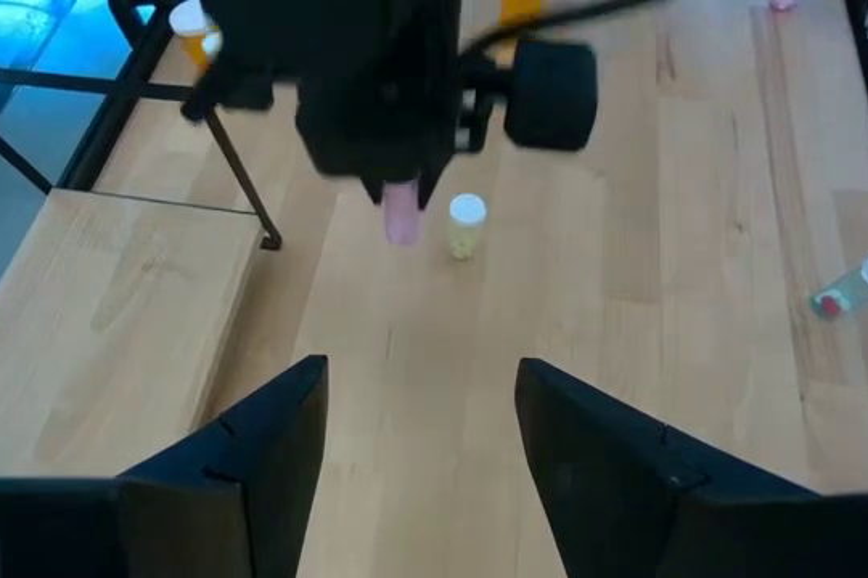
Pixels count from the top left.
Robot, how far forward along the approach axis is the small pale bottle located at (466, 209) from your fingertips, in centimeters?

29.1 cm

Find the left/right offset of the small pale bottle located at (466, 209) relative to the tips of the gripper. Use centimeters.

5.6 cm right

